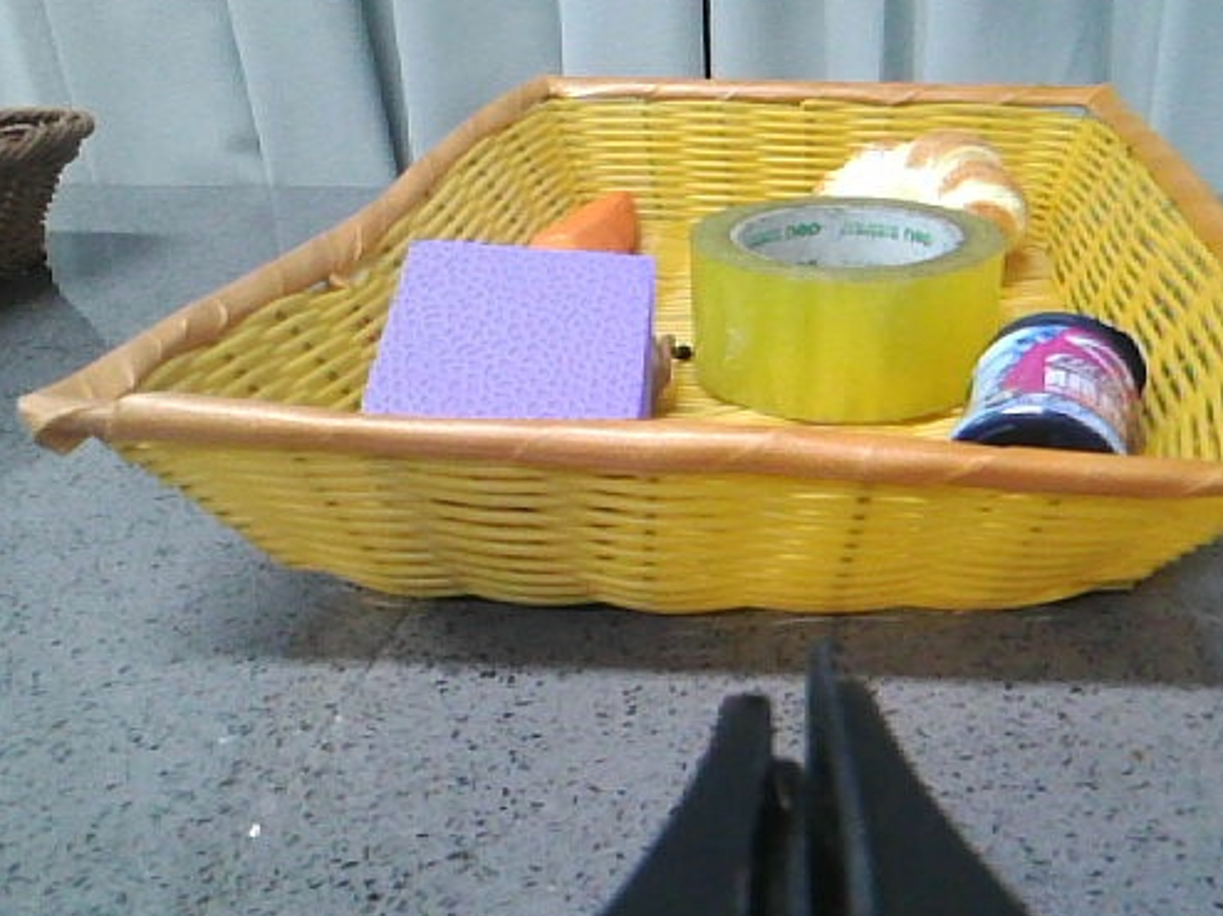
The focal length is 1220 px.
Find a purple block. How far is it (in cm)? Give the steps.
Location: (516, 332)
Opposite edges: (384, 325), (651, 342)
Apparent size = √((651 - 384)² + (342 - 325)²) = 268 px
True size ≈ 6.1 cm
Depth = focal length × true size / apparent size = 1220 × 6.1 / 268 = 27.8 cm
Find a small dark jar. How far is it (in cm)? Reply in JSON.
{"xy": [1053, 384], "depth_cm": 30.2}
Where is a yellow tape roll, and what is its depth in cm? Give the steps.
Location: (850, 305)
Opposite edges: (691, 310), (998, 310)
Apparent size = 998 - 691 = 307 px
True size ≈ 10.5 cm
Depth = focal length × true size / apparent size = 1220 × 10.5 / 307 = 41.7 cm
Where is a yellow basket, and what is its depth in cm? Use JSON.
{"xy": [736, 513], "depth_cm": 26.2}
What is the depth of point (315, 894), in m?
0.223
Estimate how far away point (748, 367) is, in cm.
40.8
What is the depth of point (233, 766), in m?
0.256
